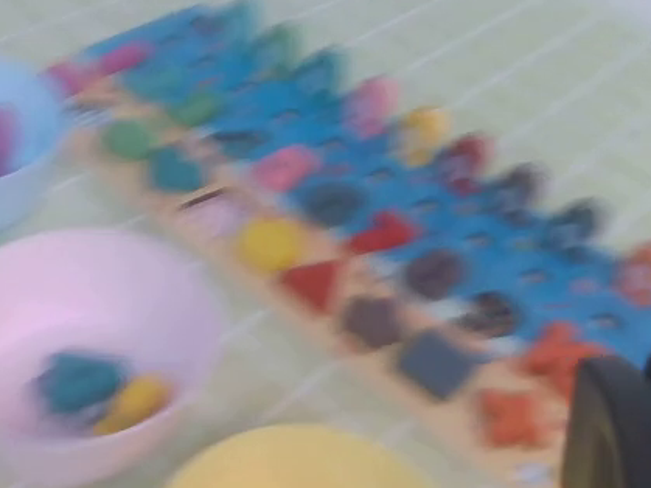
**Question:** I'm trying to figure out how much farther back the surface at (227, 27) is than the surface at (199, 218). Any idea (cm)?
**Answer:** 13.1 centimetres

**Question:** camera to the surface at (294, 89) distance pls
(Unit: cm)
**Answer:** 61.2 centimetres

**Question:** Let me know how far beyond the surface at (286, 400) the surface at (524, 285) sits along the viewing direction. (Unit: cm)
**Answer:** 7.7 centimetres

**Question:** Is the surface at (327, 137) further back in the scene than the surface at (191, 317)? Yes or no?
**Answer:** yes

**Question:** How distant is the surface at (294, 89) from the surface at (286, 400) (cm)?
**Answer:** 24.7 centimetres

